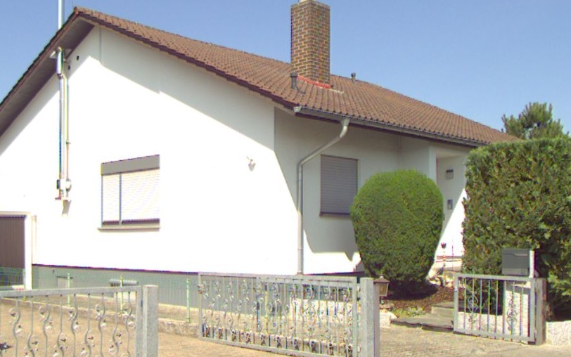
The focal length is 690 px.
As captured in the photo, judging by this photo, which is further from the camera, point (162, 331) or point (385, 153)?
point (385, 153)

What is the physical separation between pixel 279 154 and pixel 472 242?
410 centimetres

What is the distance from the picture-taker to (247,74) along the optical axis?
13638mm

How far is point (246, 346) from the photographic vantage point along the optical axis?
28.2ft

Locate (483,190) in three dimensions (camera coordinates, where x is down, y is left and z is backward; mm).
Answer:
(203, -3183, -12109)

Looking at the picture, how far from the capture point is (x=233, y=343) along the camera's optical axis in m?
8.77

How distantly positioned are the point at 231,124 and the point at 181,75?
2007 millimetres

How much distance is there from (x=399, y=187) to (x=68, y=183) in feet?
31.1

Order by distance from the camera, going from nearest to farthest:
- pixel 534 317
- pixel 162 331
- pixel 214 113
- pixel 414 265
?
pixel 162 331
pixel 534 317
pixel 414 265
pixel 214 113

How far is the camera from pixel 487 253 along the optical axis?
11.8 m

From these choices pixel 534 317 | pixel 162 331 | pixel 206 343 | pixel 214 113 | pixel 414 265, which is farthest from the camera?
pixel 214 113

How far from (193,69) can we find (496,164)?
22.5ft

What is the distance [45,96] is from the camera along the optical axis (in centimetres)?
1956

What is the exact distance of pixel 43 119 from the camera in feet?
64.2

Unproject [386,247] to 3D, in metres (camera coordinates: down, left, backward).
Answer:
(1.30, -1.89, -13.78)

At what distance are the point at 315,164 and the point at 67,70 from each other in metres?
8.11

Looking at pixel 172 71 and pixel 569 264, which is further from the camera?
pixel 172 71

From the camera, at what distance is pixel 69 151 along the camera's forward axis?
61.1ft

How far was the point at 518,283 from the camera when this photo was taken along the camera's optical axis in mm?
11108

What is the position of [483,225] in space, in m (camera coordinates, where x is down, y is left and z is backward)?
(0.75, -3.10, -11.76)

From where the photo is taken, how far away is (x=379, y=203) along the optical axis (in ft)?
44.9

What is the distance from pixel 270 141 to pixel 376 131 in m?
3.70
